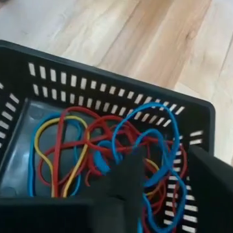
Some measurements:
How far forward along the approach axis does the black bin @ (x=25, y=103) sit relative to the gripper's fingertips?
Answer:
2.4 inches.
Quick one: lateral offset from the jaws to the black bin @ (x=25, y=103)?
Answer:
Left by 4.2 inches.
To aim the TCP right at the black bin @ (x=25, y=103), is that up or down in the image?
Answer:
Up.
